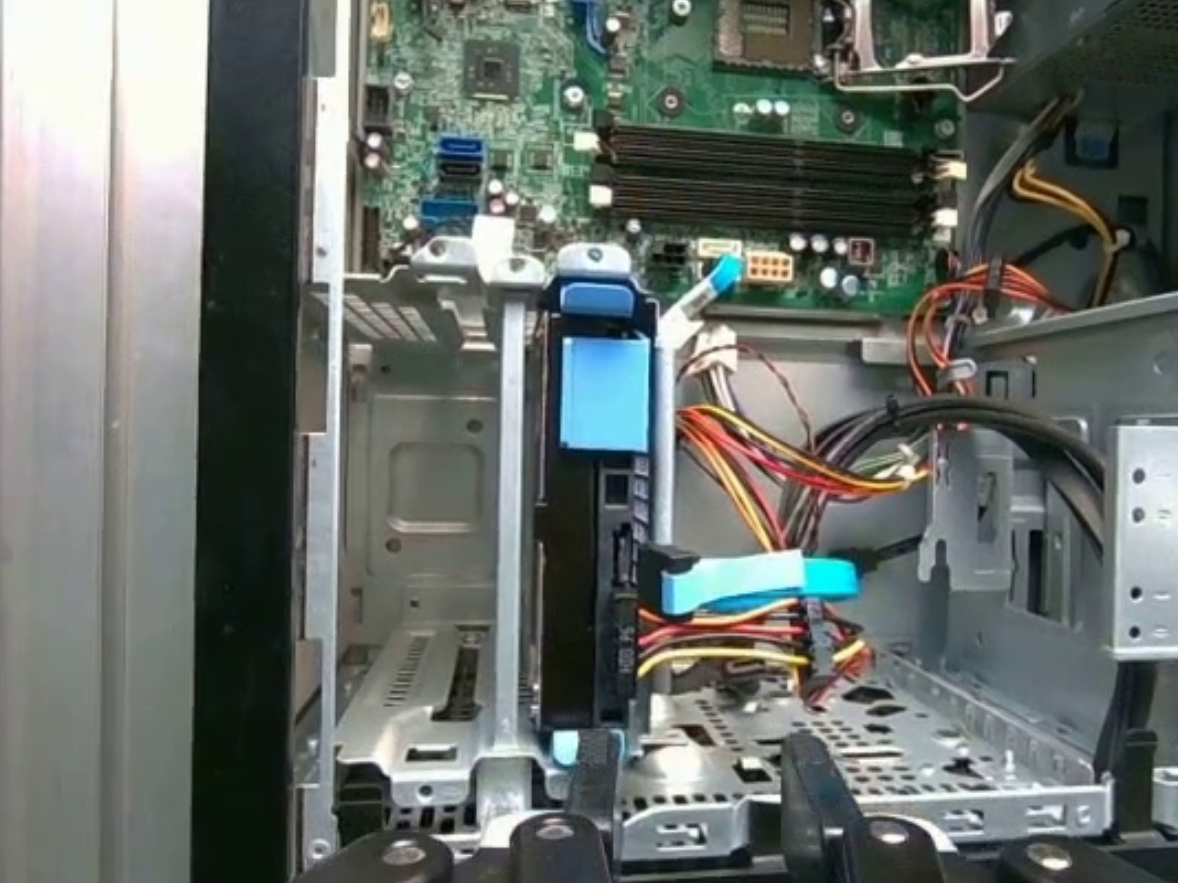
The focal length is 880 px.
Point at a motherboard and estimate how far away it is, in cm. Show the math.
Pixel: (596, 65)
Opposite edges: (362, 100), (957, 105)
Size in pixels = √((957 - 362)² + (105 - 100)²) = 595 px
Actual size ≈ 24.6 cm
Distance from the camera = focal length · actual size / size in pixels = 880 · 24.6 / 595 = 36.4 cm
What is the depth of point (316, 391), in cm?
18.7
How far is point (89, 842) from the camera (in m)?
0.338
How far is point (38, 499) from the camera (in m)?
0.335
